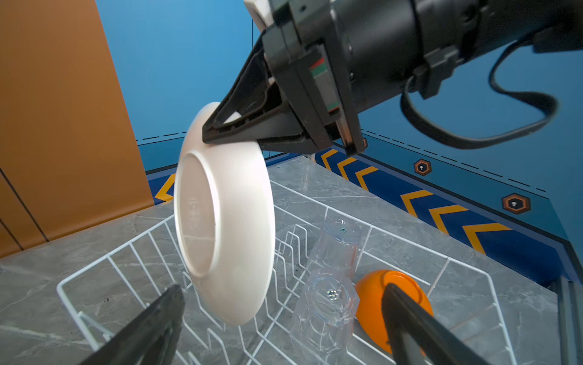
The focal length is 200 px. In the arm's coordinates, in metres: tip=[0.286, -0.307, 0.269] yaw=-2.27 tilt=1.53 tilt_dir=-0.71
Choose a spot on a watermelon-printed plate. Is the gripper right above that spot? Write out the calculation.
Watermelon-printed plate: at (227, 227)
Going straight down, the gripper lands: below the image
Error right in the image ≈ -0.036 m
Error up in the image ≈ 0.048 m
Image right, in the arm's axes = (cos(yaw), sin(yaw)) = (cos(-2.27), sin(-2.27)) = (-0.644, -0.765)
Image up, in the arm's axes = (-sin(yaw), cos(yaw)) = (0.765, -0.644)
Move = error right × image right + error up × image up = -0.036 × (-0.644, -0.765) + 0.048 × (0.765, -0.644) = (0.060, -0.003) m
Goal = tip + move = (0.286, -0.307) + (0.060, -0.003) = (0.346, -0.310) m
Length of the move = √(0.060² + (-0.003)²) = 0.060 m
Lined up (within 0.02 m)? 0.060 ≥ 0.02, so no
